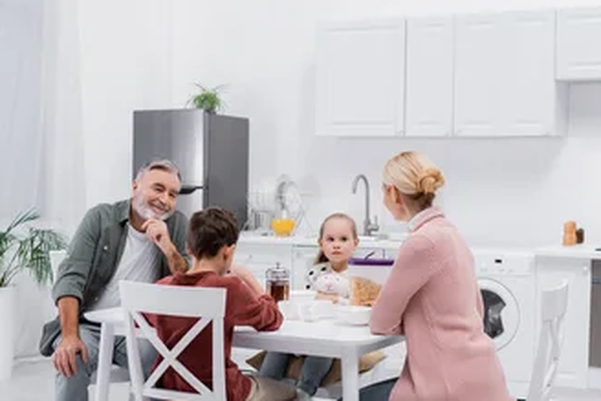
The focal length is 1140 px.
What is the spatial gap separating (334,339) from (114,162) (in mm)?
4153

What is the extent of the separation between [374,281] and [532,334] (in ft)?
7.18

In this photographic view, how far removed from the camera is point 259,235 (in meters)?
6.67

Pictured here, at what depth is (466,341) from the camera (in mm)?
3272

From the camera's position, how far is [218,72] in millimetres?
7340

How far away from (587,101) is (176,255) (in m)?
2.97

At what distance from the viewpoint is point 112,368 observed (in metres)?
4.00

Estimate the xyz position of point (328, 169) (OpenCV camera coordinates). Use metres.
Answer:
(0.17, -0.19, 6.98)

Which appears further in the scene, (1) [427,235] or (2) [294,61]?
(2) [294,61]

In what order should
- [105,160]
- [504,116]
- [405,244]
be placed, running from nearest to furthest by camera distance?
[405,244] < [504,116] < [105,160]

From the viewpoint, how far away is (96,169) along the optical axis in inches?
277

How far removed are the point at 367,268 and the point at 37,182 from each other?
3.34 meters

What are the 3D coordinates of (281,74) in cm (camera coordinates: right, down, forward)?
(-12, -78, 713)

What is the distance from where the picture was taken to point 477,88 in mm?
6074

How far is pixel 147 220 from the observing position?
4.06 metres

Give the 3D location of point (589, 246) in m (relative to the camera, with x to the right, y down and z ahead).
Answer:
(1.50, 0.24, 5.93)

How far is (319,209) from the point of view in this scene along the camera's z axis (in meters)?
6.99

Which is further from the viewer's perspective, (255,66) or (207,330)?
(255,66)

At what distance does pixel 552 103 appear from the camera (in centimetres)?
589

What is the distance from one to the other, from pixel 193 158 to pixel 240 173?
1.64ft

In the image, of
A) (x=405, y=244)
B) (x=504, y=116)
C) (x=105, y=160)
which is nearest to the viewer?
(x=405, y=244)

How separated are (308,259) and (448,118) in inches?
42.6

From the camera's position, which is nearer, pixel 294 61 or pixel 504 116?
pixel 504 116
